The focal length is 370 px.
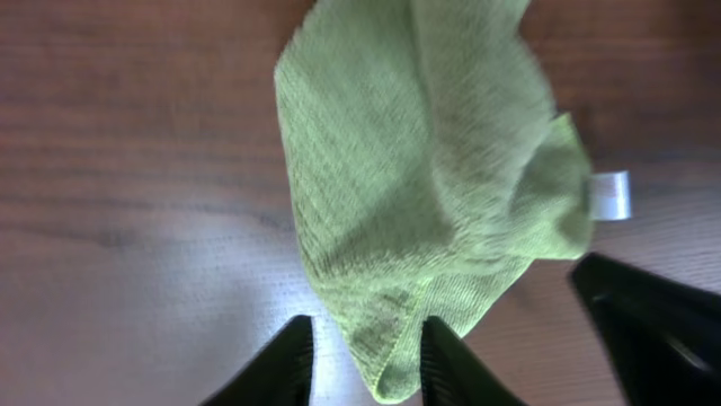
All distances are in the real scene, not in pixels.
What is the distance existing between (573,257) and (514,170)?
93 millimetres

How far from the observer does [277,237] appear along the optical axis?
195 millimetres

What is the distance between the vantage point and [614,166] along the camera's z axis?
0.210 m

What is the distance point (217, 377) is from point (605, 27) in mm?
287

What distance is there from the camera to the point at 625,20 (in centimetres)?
18.6

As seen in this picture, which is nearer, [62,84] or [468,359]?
[468,359]

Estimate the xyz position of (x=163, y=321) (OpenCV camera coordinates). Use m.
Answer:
(-0.110, 0.065, 0.200)

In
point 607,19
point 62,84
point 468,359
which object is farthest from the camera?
point 607,19

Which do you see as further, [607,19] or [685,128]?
[685,128]

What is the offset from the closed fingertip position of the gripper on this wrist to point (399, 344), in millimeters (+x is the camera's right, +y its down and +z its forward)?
(22, 50, 121)

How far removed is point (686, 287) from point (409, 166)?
0.117 m

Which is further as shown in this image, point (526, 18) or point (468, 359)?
point (526, 18)

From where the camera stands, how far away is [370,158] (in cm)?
17.7

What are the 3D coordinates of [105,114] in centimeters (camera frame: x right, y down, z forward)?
(-11.9, -4.1, 16.7)

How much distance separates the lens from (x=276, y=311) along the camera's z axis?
20.8 centimetres

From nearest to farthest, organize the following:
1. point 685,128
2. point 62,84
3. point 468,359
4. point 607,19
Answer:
point 468,359, point 62,84, point 607,19, point 685,128

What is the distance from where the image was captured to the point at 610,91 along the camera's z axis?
196mm

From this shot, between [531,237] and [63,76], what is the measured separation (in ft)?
0.771

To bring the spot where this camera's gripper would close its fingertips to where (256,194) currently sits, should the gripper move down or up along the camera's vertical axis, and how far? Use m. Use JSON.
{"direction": "up", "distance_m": 0.038}

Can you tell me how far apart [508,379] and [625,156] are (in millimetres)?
159

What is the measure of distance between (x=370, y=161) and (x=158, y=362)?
0.546 feet

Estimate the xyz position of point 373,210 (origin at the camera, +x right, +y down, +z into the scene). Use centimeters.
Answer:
(0.5, 0.3, 18.1)

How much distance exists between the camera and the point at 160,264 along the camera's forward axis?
191mm

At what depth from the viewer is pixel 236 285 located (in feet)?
0.656

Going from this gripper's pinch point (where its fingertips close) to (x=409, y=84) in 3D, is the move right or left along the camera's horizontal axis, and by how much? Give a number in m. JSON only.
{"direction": "right", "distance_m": 0.023}

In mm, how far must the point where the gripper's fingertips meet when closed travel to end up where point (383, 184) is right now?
95

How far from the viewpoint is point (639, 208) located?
0.721 feet
